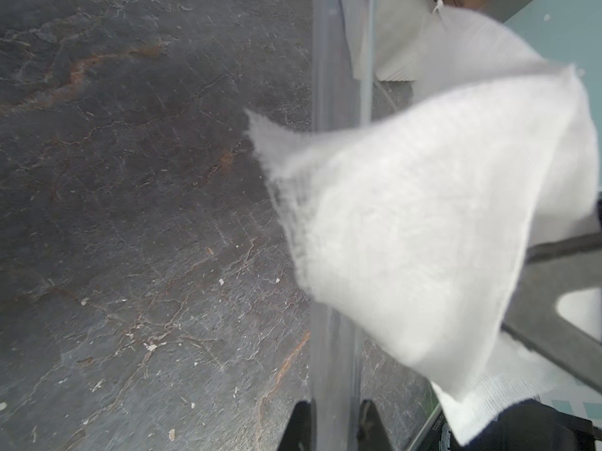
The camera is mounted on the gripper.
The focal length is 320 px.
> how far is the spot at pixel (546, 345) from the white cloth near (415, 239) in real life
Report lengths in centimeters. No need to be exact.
~4 cm
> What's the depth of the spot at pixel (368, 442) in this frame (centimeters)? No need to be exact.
Its depth is about 7 cm.
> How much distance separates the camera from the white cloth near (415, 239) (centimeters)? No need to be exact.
Maybe 6 cm.
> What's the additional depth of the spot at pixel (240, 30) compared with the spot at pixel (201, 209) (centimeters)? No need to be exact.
The spot at pixel (240, 30) sits 8 cm further back.
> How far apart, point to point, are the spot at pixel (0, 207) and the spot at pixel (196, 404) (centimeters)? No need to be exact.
Approximately 16 cm.
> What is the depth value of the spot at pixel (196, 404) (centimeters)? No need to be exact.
That's 23 cm.
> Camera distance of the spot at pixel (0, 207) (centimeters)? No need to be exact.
Roughly 20 cm.
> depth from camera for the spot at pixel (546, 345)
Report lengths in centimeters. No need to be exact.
Approximately 7 cm.
